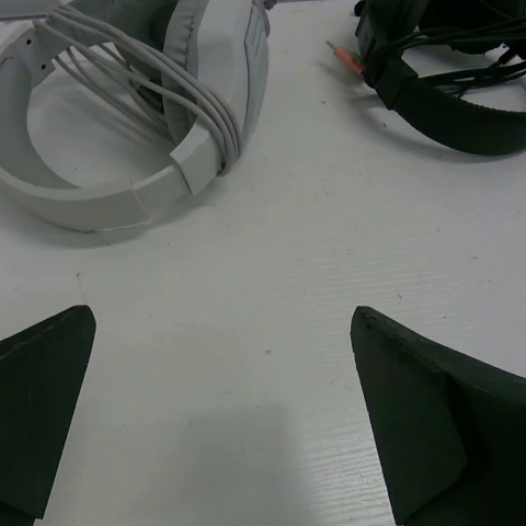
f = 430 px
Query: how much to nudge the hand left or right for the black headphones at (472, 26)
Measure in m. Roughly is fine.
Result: Right 0.20 metres
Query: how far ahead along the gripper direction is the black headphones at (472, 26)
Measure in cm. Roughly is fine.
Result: About 30 centimetres
